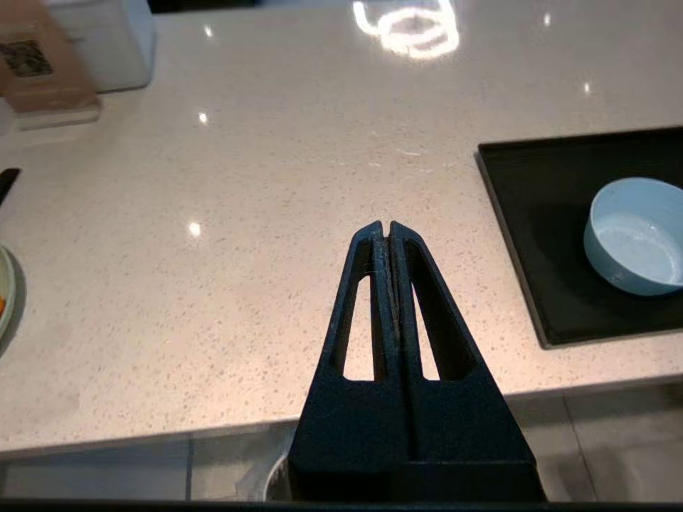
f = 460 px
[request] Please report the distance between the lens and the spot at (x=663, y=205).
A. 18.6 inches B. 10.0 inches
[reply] A
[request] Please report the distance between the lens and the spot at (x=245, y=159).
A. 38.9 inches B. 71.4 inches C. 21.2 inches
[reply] C
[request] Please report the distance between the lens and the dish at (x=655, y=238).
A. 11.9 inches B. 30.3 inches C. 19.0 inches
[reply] C
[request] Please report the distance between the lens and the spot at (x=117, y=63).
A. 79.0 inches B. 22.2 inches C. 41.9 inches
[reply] B
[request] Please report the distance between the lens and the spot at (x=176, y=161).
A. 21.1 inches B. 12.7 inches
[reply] A
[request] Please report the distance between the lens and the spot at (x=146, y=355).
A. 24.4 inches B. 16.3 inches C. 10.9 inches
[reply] B
